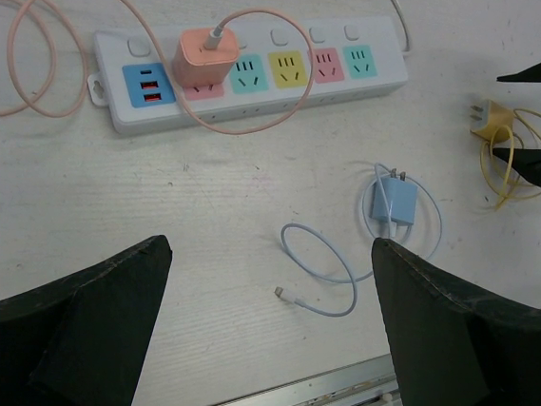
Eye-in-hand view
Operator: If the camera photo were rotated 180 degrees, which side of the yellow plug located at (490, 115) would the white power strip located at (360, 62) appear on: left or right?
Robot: right
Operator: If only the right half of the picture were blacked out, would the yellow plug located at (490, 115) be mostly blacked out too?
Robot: yes
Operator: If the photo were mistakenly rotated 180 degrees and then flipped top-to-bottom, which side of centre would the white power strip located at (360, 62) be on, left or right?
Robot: left
